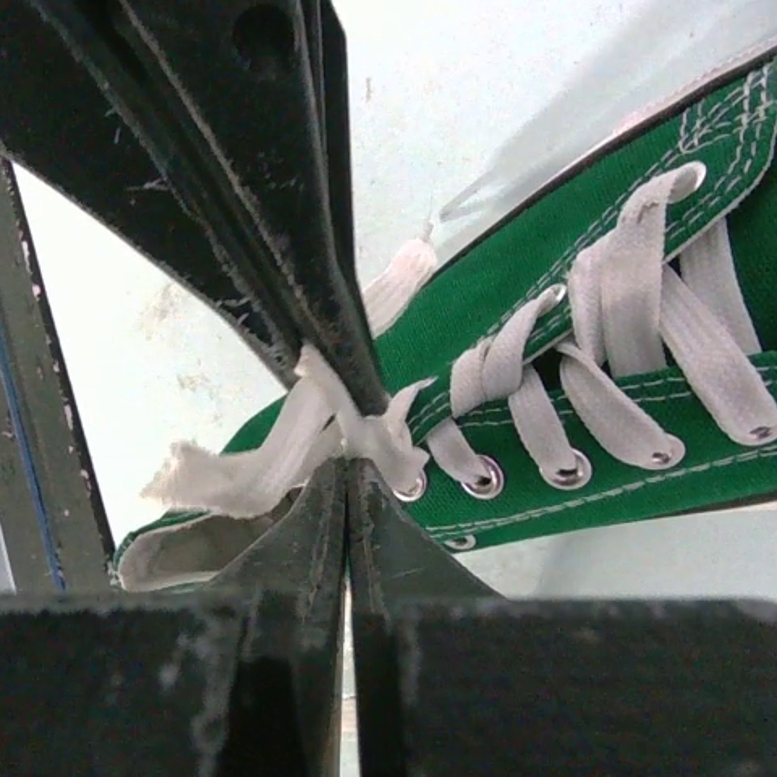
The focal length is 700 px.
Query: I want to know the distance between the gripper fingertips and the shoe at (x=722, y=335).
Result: 0.077 metres
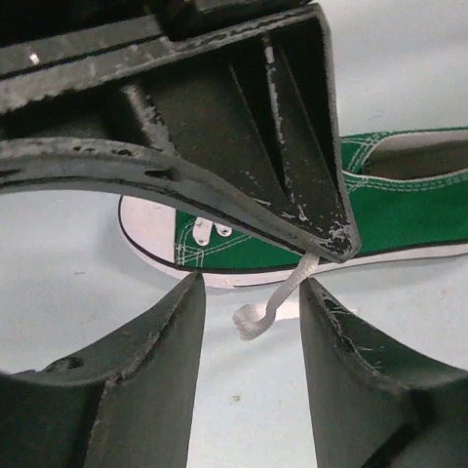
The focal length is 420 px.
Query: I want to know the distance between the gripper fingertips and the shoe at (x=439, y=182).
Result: 0.124 metres
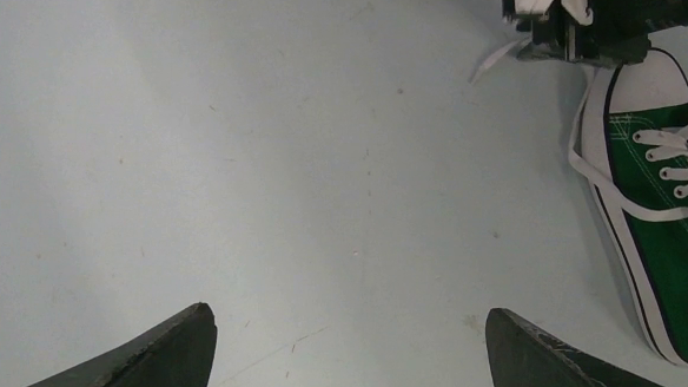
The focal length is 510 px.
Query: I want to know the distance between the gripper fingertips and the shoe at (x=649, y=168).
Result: 0.340 metres
